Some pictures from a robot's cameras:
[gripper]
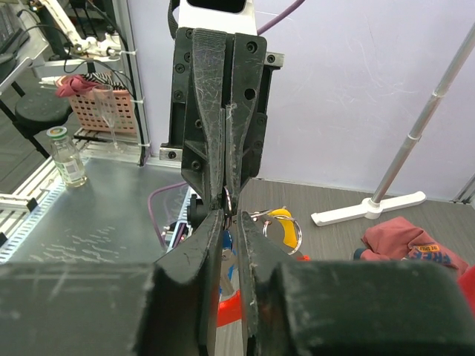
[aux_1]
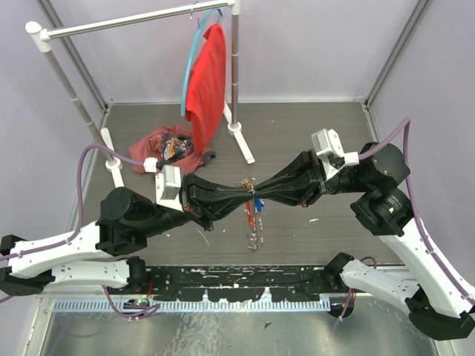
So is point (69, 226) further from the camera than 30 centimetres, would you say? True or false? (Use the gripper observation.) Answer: true
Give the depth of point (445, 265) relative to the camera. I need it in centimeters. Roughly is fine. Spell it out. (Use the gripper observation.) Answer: sixty-one centimetres
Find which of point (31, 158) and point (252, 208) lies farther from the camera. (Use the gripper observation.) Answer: point (31, 158)
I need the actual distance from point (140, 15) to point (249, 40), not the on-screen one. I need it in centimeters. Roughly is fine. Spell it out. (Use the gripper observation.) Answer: sixty-two centimetres
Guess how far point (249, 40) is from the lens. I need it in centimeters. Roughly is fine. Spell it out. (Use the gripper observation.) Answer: nineteen centimetres
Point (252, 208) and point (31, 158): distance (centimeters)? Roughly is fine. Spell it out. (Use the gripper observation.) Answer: one hundred ninety-nine centimetres
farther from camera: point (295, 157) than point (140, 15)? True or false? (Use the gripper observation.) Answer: true
